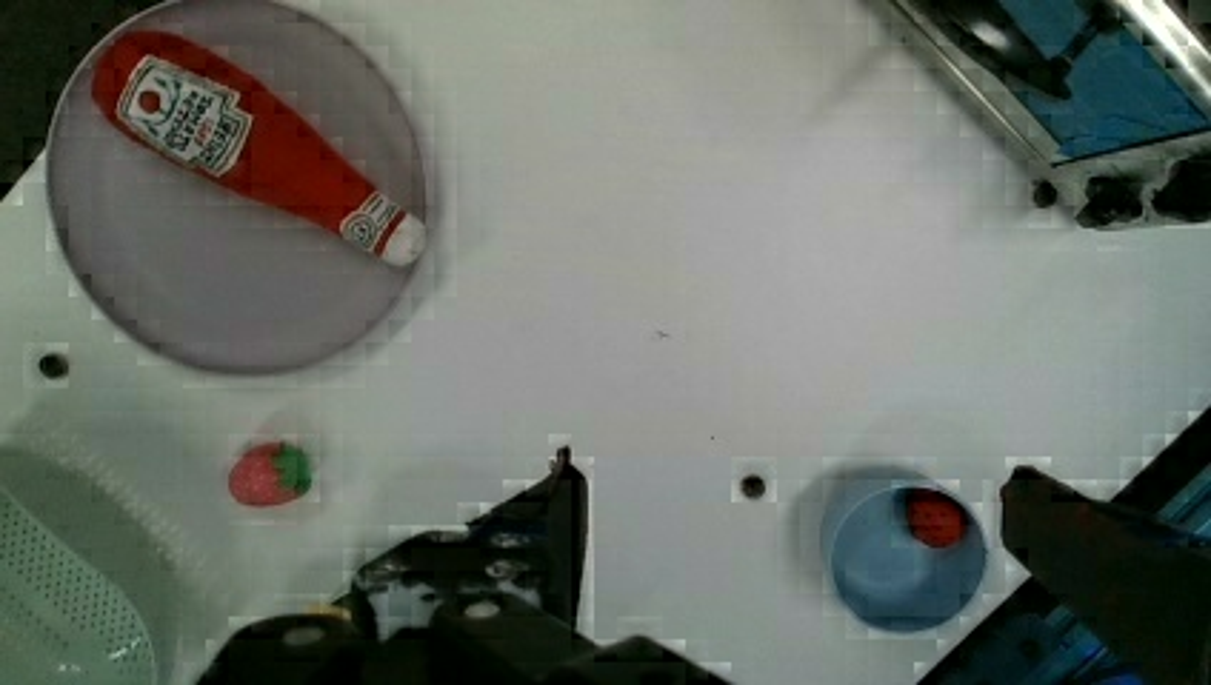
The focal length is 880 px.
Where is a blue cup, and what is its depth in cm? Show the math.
Location: (895, 563)
Edge pixels: (823, 550), (986, 550)
Size in the image = 986 - 823 = 163 px
True size ≈ 10.2 cm
Depth = focal length · true size / size in the image = 880 · 10.2 / 163 = 55.1 cm
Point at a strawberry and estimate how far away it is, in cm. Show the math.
Location: (269, 475)
Edge pixels: (271, 443), (271, 506)
Size in the image = 506 - 443 = 63 px
True size ≈ 4.0 cm
Depth = focal length · true size / size in the image = 880 · 4.0 / 63 = 55.9 cm
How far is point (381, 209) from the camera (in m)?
0.522
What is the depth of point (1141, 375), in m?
0.596
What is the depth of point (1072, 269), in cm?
60.3
